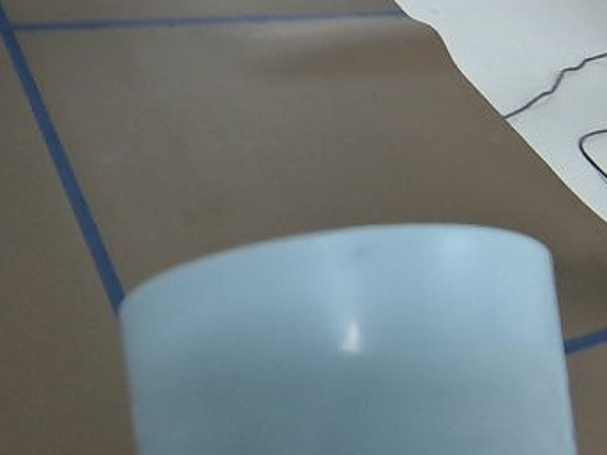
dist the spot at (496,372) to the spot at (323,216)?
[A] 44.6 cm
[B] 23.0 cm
[A] 44.6 cm
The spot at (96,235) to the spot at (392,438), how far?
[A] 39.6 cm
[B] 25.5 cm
[A] 39.6 cm
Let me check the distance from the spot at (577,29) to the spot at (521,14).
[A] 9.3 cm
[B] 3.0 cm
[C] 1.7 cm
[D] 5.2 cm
[A] 9.3 cm
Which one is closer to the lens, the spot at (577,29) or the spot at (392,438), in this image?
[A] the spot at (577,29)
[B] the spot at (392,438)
[B] the spot at (392,438)
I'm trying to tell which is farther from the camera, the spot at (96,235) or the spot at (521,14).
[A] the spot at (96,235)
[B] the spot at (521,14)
[B] the spot at (521,14)
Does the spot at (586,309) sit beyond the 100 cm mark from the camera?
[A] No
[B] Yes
[A] No
